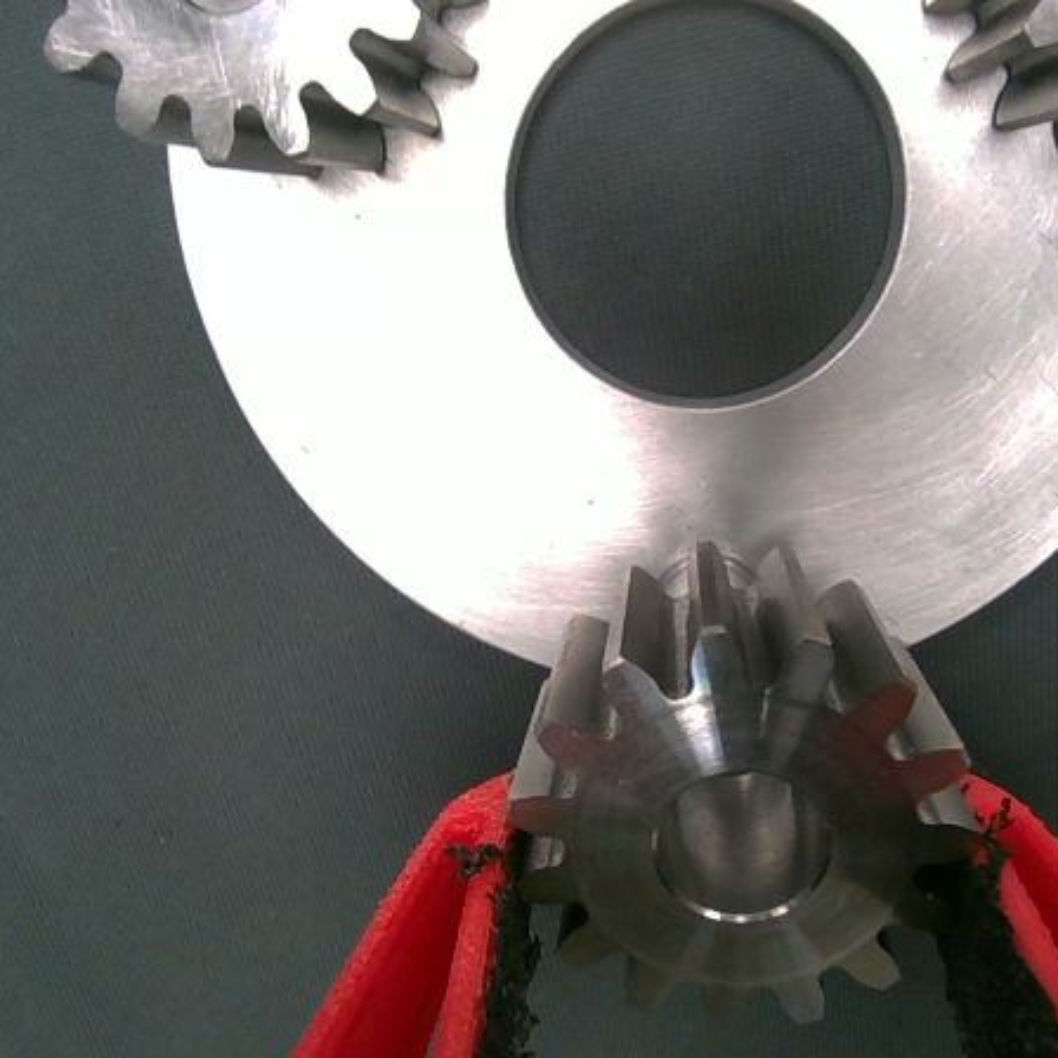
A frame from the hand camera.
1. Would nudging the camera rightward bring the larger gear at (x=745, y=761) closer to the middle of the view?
Yes.
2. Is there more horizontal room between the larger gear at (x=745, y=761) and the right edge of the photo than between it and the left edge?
No.
